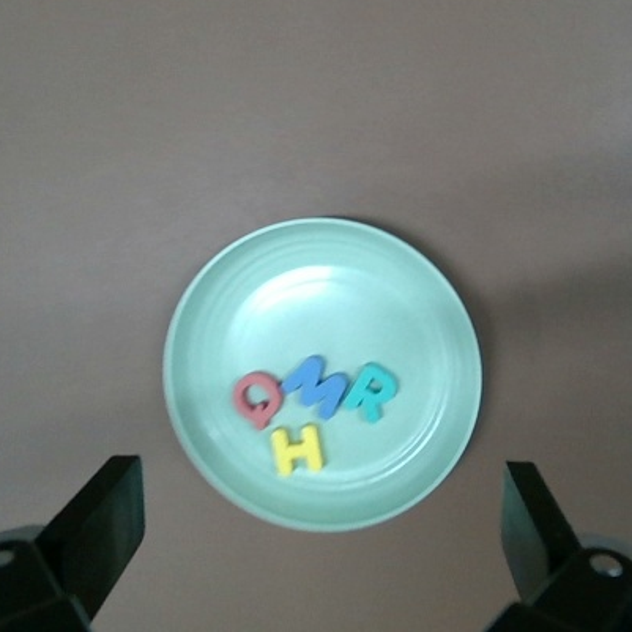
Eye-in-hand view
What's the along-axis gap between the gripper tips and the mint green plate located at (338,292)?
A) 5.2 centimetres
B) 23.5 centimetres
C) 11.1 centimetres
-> B
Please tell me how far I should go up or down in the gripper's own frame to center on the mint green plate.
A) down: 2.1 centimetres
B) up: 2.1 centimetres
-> B
